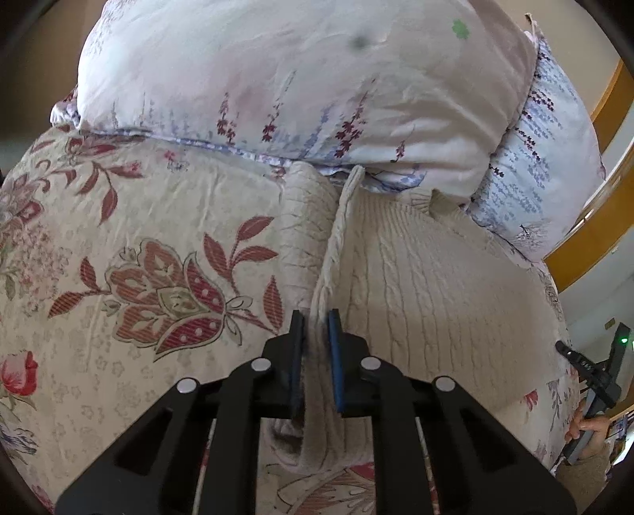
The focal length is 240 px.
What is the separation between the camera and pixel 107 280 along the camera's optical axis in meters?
0.11

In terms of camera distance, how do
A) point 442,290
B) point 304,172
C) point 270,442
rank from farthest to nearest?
point 304,172 → point 442,290 → point 270,442

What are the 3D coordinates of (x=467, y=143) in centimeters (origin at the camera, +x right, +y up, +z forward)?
(17.1, 13.2, 21.3)

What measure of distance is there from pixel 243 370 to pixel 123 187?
0.583ft

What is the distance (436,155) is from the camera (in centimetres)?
21.4

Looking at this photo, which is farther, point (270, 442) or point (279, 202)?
point (279, 202)

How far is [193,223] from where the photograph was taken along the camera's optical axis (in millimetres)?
157

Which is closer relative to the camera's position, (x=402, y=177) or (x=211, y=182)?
(x=211, y=182)

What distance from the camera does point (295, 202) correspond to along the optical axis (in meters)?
0.18

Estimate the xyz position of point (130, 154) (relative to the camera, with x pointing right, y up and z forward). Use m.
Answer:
(-0.173, 0.099, 0.164)

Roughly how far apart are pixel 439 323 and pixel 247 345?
13.0cm

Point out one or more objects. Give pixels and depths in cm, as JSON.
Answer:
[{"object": "beige bedspread", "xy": [159, 206], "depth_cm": 15.2}, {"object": "white pillow", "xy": [277, 79], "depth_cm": 14.1}]

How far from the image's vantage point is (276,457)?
0.09m

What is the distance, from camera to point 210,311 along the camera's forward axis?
5.06 inches

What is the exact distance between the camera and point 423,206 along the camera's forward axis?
0.24 metres

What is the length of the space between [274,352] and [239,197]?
5.47 inches

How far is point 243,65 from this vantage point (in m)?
0.13

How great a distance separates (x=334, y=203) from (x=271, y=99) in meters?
0.10
